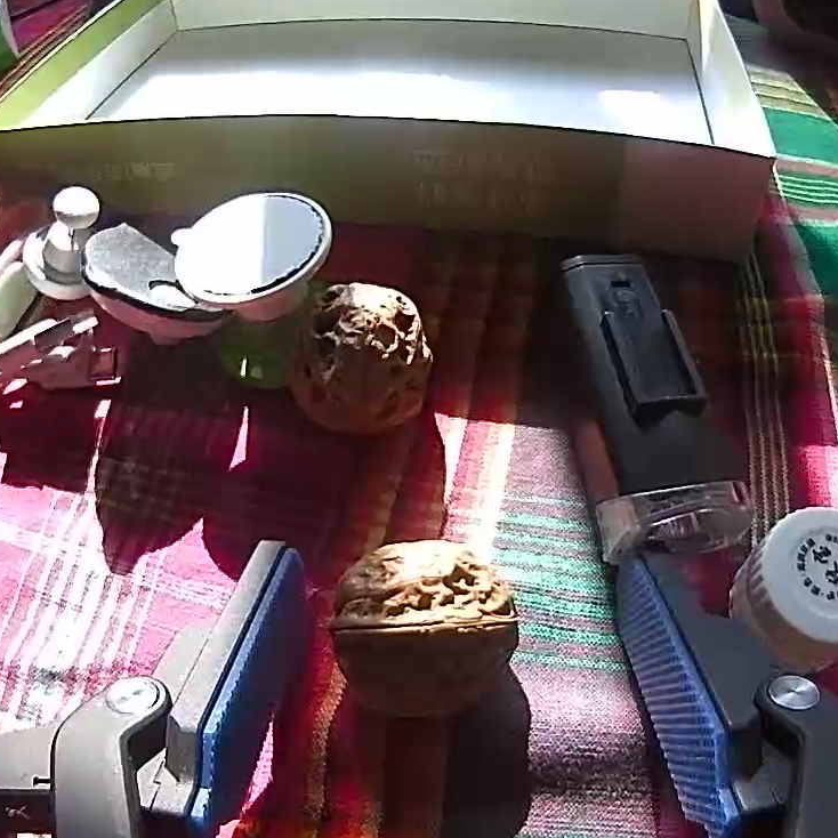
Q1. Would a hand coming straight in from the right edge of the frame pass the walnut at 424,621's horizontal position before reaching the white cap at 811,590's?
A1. No

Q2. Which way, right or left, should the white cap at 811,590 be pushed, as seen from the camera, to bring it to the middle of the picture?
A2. Left

